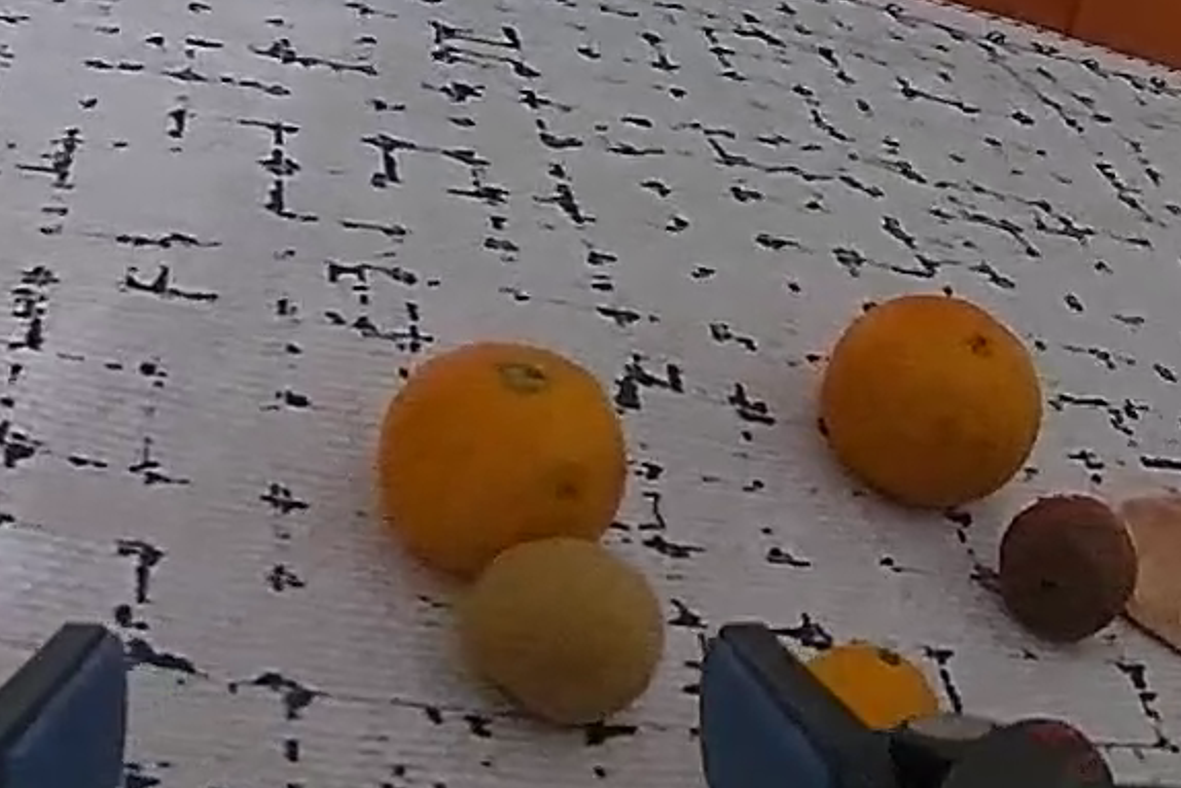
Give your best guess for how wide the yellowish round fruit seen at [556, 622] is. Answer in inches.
1.1
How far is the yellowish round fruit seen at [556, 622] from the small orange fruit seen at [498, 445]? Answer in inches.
1.2
